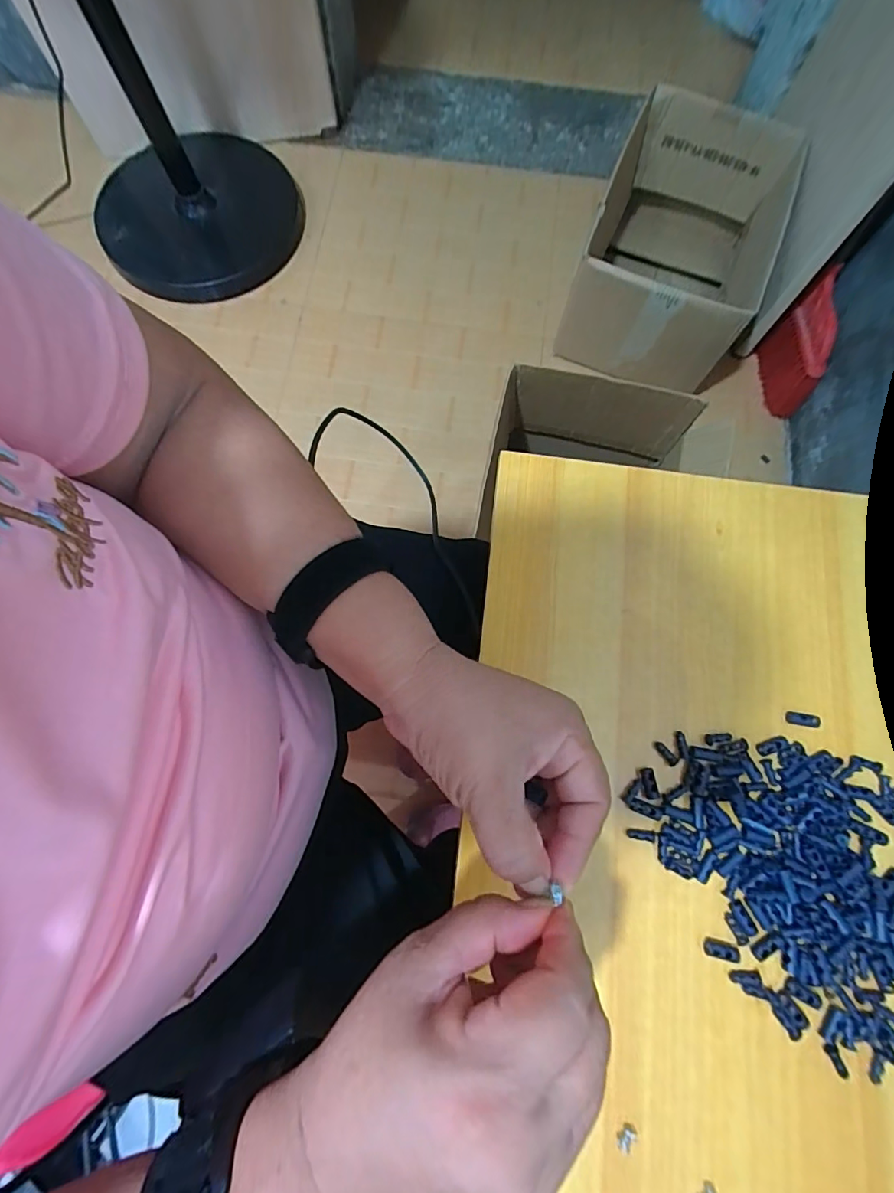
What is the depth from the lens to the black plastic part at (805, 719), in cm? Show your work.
Opposite edges: (784, 717), (821, 723)
Actual size parallel to the image plane ≈ 2.4 cm
Size in pixels = √((821 - 784)² + (723 - 717)²) = 37 px
Focal length ≈ 480 px
Depth = focal length × actual size / size in pixels = 480 × 2.4 / 37 = 31.1 cm
